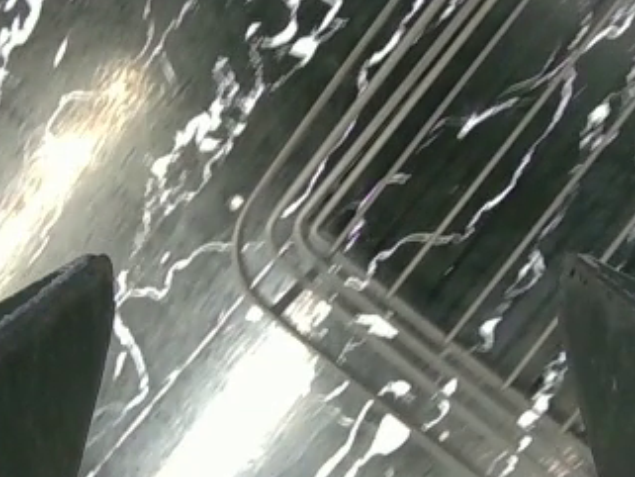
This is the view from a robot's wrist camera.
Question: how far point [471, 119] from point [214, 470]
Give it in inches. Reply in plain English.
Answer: In the real scene, point [471, 119] and point [214, 470] are separated by 7.5 in, point to point.

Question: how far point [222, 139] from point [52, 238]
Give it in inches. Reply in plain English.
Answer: In the real scene, point [222, 139] and point [52, 238] are separated by 3.5 in, point to point.

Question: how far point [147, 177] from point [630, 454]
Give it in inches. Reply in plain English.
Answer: In the real scene, point [147, 177] and point [630, 454] are separated by 10.4 in, point to point.

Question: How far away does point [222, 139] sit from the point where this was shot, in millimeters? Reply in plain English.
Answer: Point [222, 139] has a depth from the camera of 340 mm.

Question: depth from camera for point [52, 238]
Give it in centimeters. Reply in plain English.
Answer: The distance from the camera to point [52, 238] is 34.9 cm.

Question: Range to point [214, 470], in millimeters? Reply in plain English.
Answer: Point [214, 470] has a depth from the camera of 355 mm.

